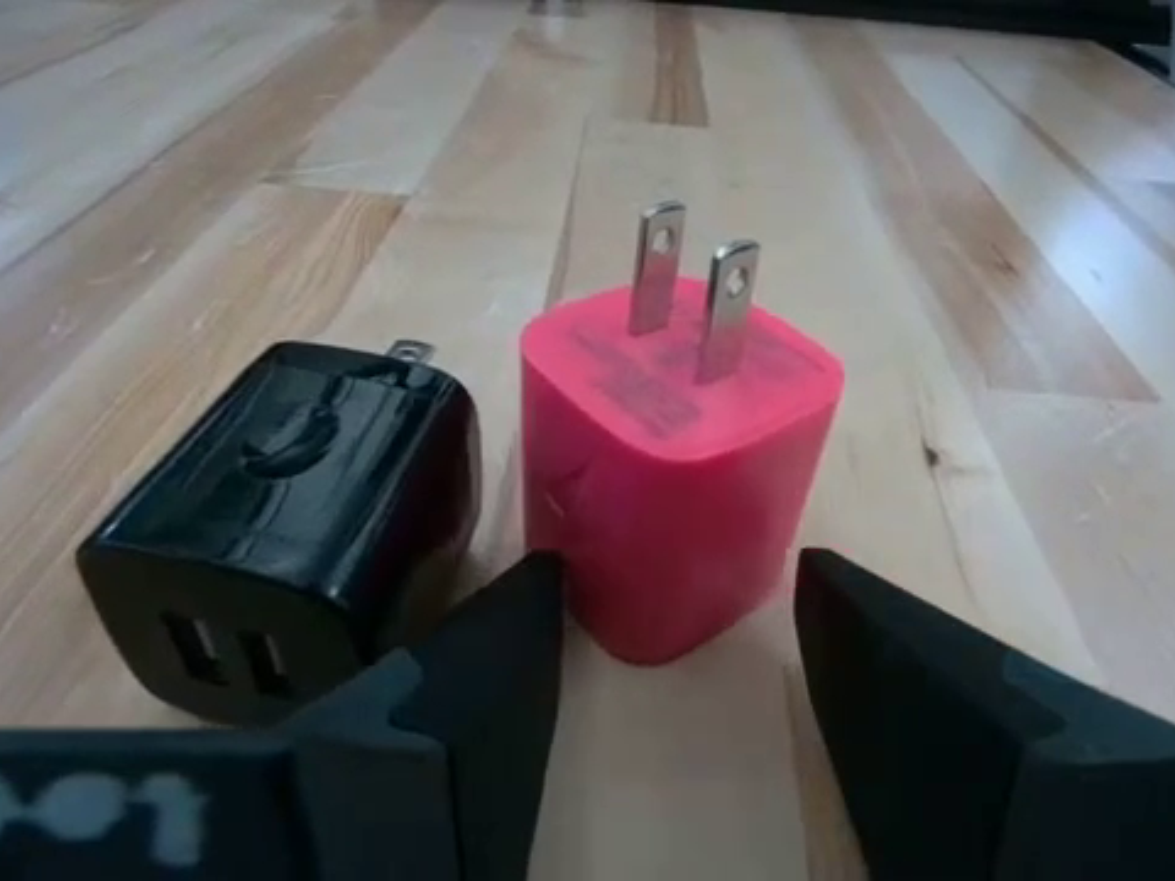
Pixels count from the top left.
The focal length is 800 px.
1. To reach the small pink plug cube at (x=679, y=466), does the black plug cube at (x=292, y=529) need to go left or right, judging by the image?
right
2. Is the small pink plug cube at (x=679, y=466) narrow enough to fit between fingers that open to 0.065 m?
Yes
